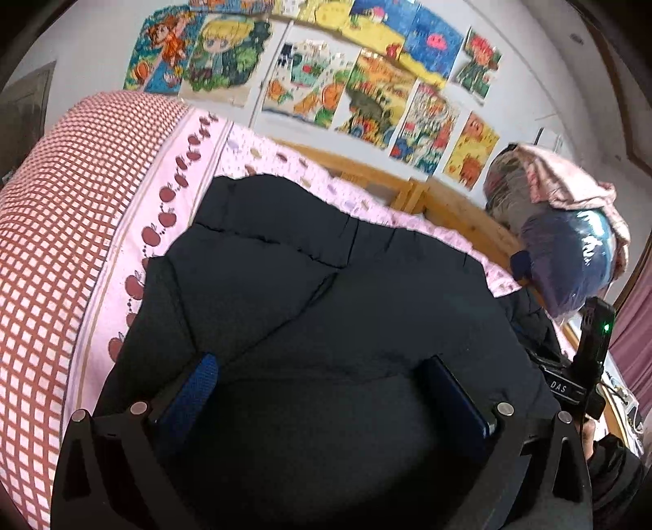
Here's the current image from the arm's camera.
Question: The point at [424, 133] is how far from the camera in millimetres?
Answer: approximately 840 mm

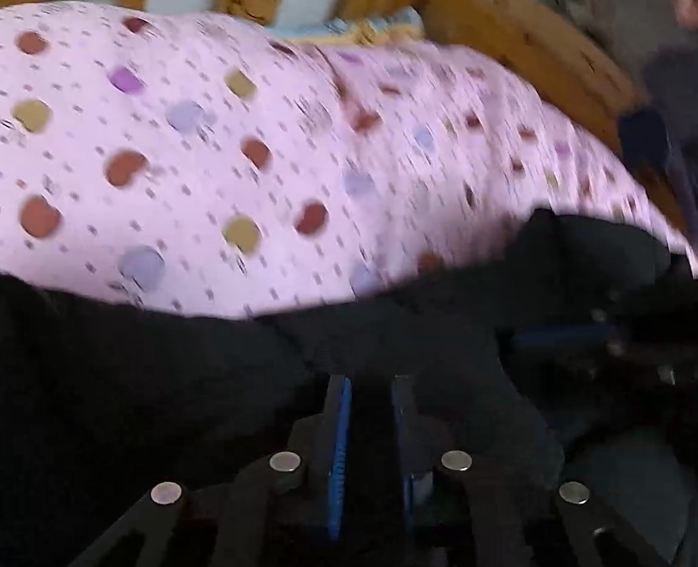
Question: The point at [229, 307] is how far from the camera in millimetres?
Answer: approximately 152 mm

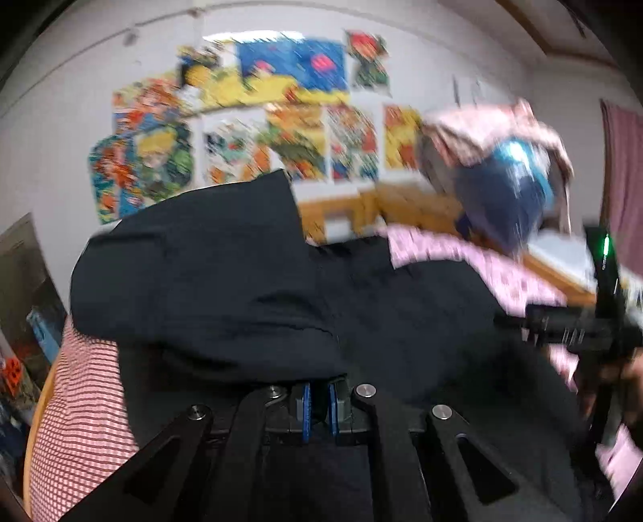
Question: The point at [213, 116] is how far from the camera in millimetres?
Answer: approximately 752 mm

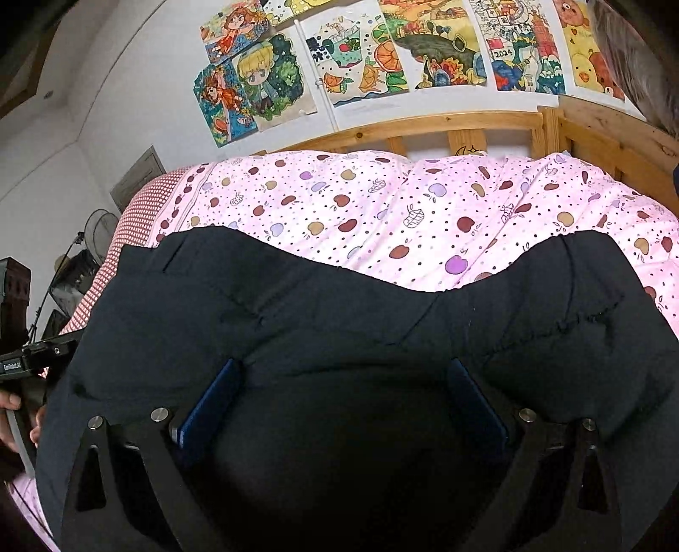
Question: The point at [253, 232] is how far from the camera in millimetres?
Answer: approximately 292 mm

